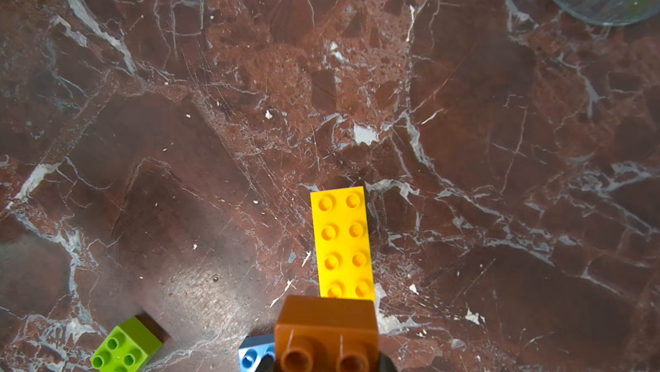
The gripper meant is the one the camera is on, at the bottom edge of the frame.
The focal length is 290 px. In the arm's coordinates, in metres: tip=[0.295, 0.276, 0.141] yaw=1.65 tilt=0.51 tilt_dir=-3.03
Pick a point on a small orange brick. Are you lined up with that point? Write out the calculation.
Small orange brick: pixel (325, 357)
Where the gripper would land: (325, 367)
Error right in the image ≈ 0.001 m
Error up in the image ≈ 0.007 m
Image right, in the arm's axes = (cos(yaw), sin(yaw)) = (cos(1.65), sin(1.65)) = (-0.079, 0.997)
Image up, in the arm's axes = (-sin(yaw), cos(yaw)) = (-0.997, -0.079)
Move = error right · image right + error up · image up = 0.001 · (-0.079, 0.997) + 0.007 · (-0.997, -0.079) = (-0.007, 0.000) m
Target = tip + move = (0.295, 0.276) + (-0.007, 0.000) = (0.288, 0.276) m
Distance to move = √((-0.007)² + 0.000²) = 0.007 m
Lined up (within 0.02 m)? 0.007 < 0.02, so yes
